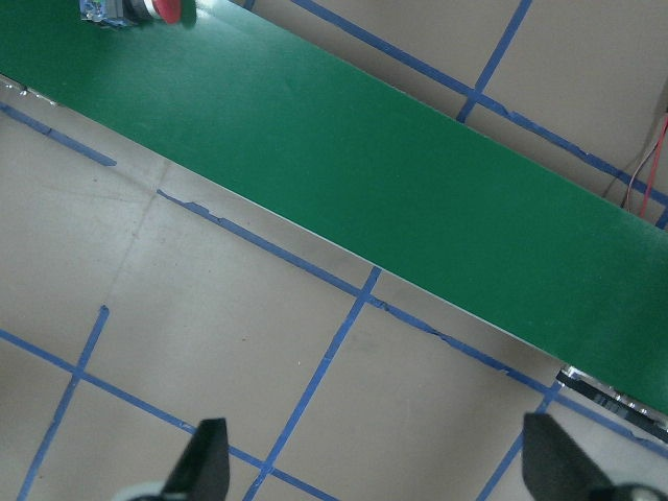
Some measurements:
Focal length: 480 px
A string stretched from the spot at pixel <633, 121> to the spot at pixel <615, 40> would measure 0.08 meters.
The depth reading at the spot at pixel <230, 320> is 0.54 meters.
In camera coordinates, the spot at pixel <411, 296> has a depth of 0.53 meters.
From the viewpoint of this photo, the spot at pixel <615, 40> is 0.47 meters away.
